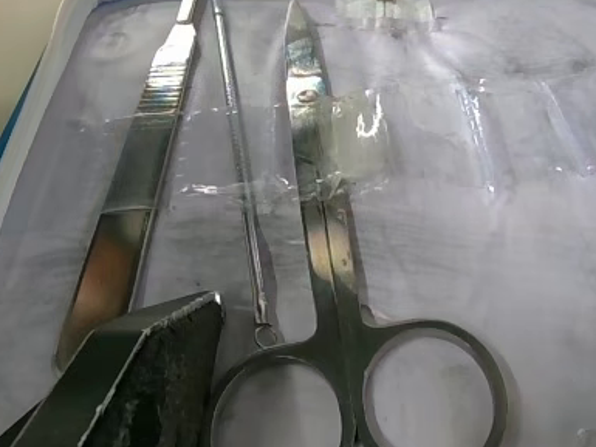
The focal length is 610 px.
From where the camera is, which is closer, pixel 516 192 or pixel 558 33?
pixel 516 192

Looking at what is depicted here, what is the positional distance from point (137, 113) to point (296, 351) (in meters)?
0.07

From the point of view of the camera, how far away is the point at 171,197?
123 mm

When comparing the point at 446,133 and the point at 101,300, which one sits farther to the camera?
the point at 446,133

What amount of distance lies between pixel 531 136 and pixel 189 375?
0.277ft

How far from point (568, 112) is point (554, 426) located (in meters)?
0.07

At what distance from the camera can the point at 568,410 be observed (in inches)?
3.31

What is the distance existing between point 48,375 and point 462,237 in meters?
0.07

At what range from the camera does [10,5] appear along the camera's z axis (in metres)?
0.20

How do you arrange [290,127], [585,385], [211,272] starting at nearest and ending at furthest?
[585,385] → [211,272] → [290,127]

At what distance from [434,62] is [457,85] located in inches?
0.42

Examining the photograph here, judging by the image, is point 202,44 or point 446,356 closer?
point 446,356

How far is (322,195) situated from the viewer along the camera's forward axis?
11.9cm

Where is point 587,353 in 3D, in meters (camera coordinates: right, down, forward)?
(0.046, 0.020, 0.090)

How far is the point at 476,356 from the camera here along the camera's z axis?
92 millimetres

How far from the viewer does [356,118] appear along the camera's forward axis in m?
0.13

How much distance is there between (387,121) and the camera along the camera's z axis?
5.21 inches

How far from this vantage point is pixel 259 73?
14.9 centimetres

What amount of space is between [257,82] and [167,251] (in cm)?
5.3

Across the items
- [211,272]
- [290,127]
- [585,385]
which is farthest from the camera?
[290,127]

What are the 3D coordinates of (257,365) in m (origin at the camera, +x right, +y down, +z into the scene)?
(-0.006, 0.023, 0.096)

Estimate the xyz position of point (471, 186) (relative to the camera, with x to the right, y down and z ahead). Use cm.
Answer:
(3.4, -0.7, 11.6)

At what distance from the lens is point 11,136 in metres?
0.14
